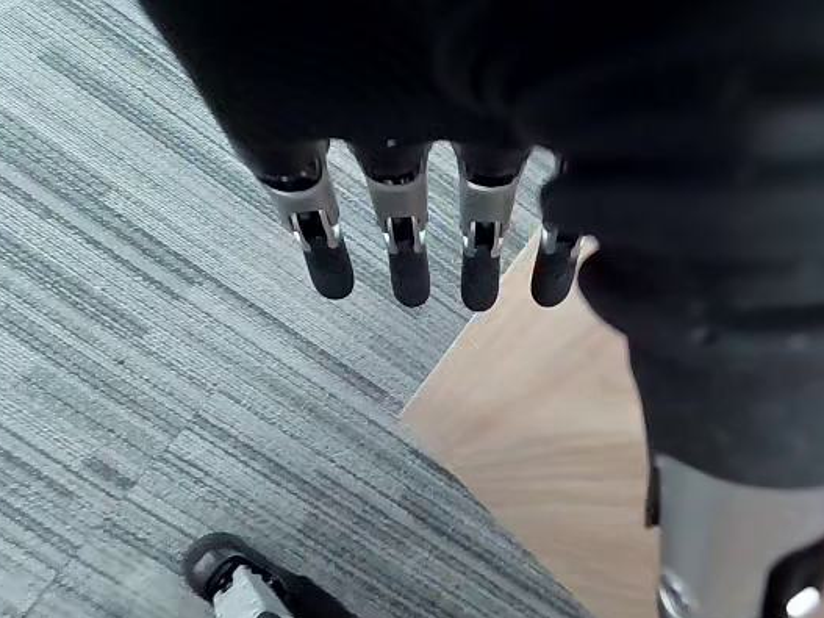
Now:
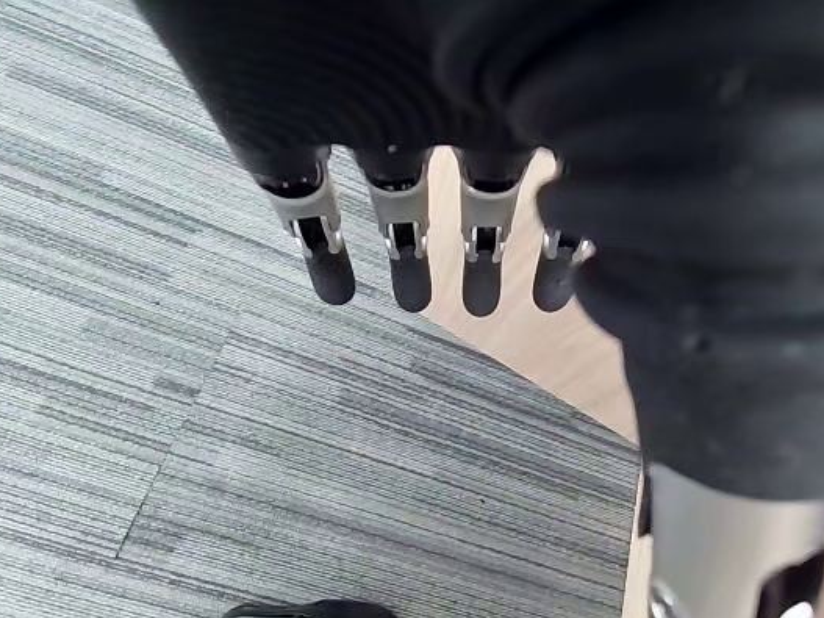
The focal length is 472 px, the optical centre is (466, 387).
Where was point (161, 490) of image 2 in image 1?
[51, 604]
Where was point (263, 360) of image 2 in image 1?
[223, 458]
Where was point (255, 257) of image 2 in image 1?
[254, 327]
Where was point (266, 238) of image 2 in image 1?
[274, 307]
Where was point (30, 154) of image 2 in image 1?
[34, 154]
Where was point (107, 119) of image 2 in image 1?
[134, 131]
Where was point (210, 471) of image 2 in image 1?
[116, 592]
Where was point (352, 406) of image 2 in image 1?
[315, 538]
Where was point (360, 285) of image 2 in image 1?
[368, 385]
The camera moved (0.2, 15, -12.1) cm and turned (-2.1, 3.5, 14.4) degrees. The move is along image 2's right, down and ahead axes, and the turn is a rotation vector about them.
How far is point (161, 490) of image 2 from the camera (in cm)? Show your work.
Match in image 1: (51, 604)
Lens distortion: small
Corrected for the turn = (51, 604) rotated by (2.1, -3.5, -14.4) degrees = (76, 697)
Shift in y = 697 - 490 = 207 px
Pixels from centre = 697 - 387 = 310 px
Depth = (focal length * move down - pixels from centre * move ahead) / shift = (472 * 15 - 310 * (-12.1)) / 207 = (7080 - (-3751)) / 207 = 10831 / 207 = 52.3 cm
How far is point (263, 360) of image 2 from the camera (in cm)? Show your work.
Match in image 1: (223, 458)
Lens distortion: small
Corrected for the turn = (223, 458) rotated by (2.1, -3.5, -14.4) degrees = (212, 506)
Shift in y = 506 - 360 = 146 px
Pixels from centre = 506 - 387 = 119 px
Depth = (focal length * move down - pixels from centre * move ahead) / shift = (472 * 15 - 119 * (-12.1)) / 146 = (7080 - (-1439.9)) / 146 = 8519.9 / 146 = 58.4 cm
